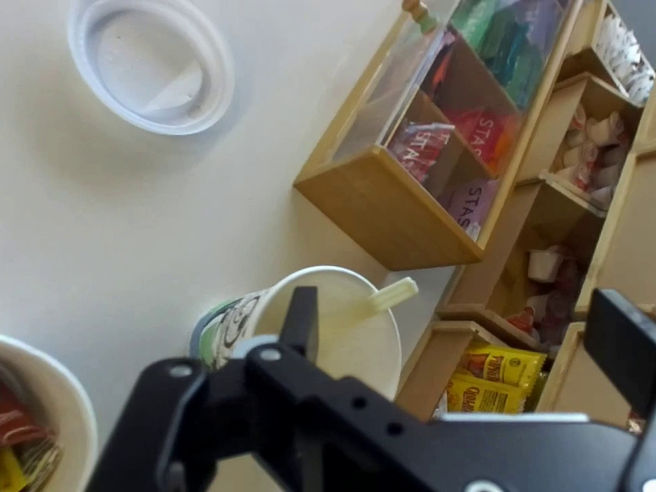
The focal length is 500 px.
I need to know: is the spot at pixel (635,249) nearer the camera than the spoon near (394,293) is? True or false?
False.

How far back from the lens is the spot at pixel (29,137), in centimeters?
27.8

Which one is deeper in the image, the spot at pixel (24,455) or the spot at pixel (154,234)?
spot at pixel (154,234)

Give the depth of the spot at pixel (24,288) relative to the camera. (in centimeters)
27.0

